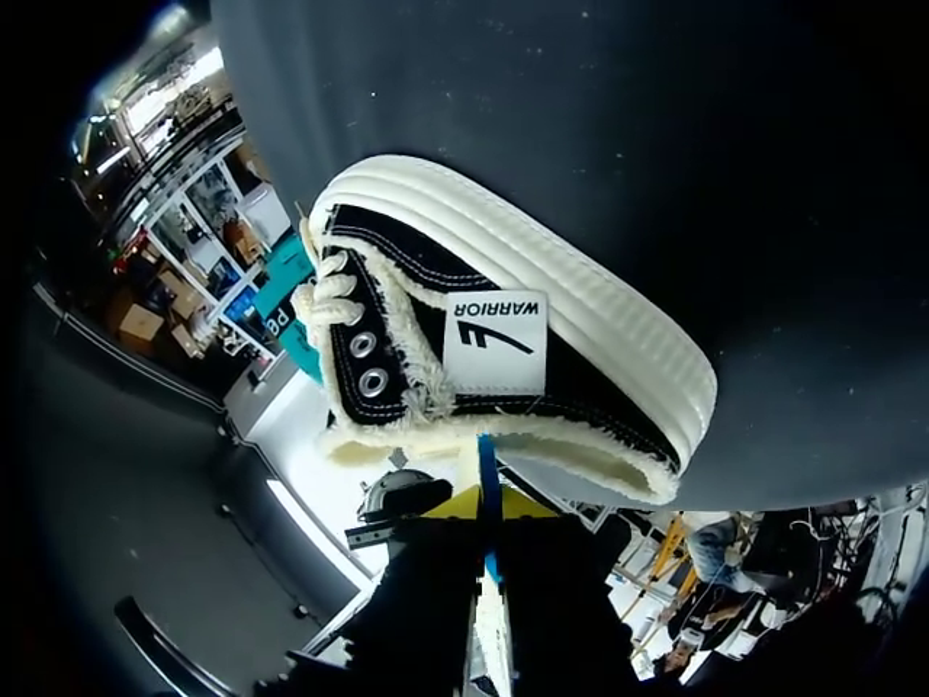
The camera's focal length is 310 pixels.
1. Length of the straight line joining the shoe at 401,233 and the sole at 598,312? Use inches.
About 3.3 inches
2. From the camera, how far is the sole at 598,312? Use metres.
About 0.089 metres
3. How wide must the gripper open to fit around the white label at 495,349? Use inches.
About 1.3 inches
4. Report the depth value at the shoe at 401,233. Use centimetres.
About 11.3 centimetres
